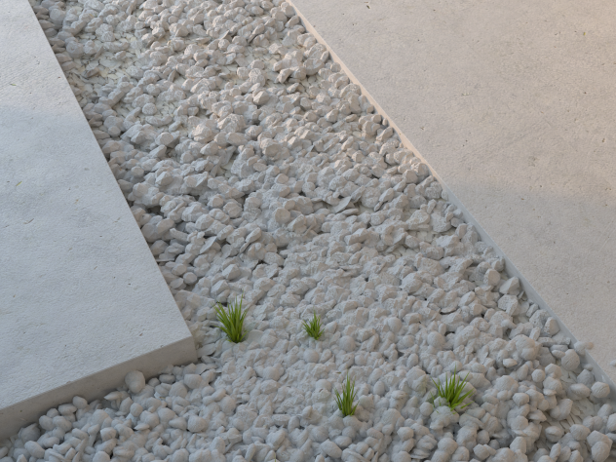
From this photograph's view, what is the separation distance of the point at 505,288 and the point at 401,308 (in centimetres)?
28

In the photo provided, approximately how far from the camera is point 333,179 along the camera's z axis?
8.04 feet

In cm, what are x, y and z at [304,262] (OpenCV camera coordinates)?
(-1, 8, 226)

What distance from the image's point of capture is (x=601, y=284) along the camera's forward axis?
2166 mm

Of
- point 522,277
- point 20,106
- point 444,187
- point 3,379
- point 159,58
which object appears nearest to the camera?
point 3,379

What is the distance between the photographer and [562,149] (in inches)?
98.8

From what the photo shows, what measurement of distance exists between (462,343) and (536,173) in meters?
0.63

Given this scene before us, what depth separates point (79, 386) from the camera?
1.94 metres

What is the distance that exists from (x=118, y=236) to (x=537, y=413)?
113 cm

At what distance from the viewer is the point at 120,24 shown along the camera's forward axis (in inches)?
121

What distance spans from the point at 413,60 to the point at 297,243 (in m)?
0.84

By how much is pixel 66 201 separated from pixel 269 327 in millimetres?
676

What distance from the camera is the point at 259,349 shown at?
80.6 inches

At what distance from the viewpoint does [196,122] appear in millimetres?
2628

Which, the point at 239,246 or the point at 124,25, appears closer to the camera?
the point at 239,246

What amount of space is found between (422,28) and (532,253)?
1.02 meters

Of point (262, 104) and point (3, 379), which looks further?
point (262, 104)

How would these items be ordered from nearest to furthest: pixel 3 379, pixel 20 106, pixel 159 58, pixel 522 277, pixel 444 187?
1. pixel 3 379
2. pixel 522 277
3. pixel 444 187
4. pixel 20 106
5. pixel 159 58

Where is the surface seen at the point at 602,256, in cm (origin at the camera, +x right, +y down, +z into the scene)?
(75, 7, 223)

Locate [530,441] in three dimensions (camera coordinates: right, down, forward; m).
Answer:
(0.49, 0.46, 1.87)

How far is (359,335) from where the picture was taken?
2.08 meters

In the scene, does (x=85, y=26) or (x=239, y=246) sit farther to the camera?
(x=85, y=26)

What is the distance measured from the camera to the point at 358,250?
230 centimetres
